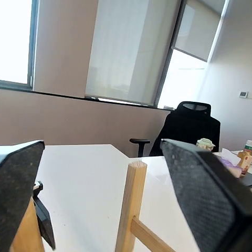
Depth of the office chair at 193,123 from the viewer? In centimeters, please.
Close to 162.3 centimeters.
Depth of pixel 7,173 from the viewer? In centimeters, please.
Close to 6.1 centimeters.
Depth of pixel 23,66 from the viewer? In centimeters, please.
Close to 125.6 centimeters.
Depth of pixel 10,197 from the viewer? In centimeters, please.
Close to 6.2 centimeters.
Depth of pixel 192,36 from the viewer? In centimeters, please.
Close to 215.7 centimeters.
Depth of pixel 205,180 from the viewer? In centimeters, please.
Close to 6.6 centimeters.
